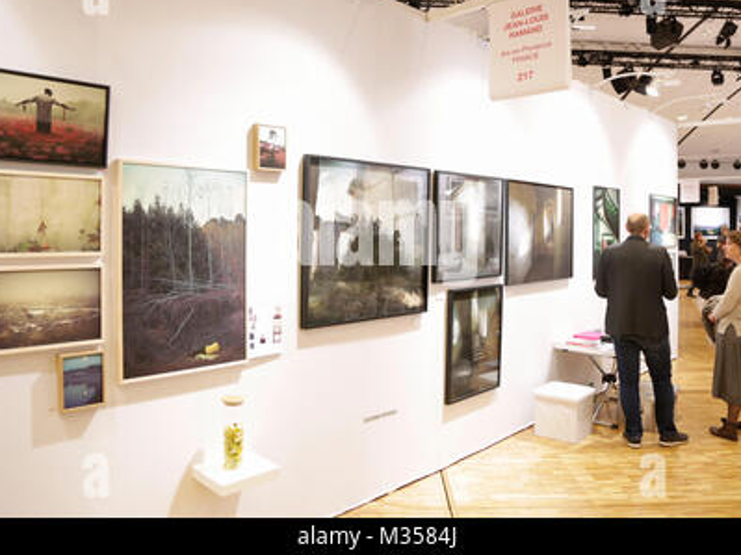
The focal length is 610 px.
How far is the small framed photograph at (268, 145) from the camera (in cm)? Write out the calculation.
Edges: (268, 124), (268, 171)
Actual size ≈ 22.7 cm
Apparent size = 171 − 124 = 47 px
Distance from the camera = focal length × actual size ÷ apparent size = 610 × 22.7 ÷ 47 = 294.6 cm
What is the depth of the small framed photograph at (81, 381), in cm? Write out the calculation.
Edges: (80, 352), (80, 409)
Actual size ≈ 21.7 cm
Apparent size = 409 − 352 = 57 px
Distance from the camera = focal length × actual size ÷ apparent size = 610 × 21.7 ÷ 57 = 232.2 cm
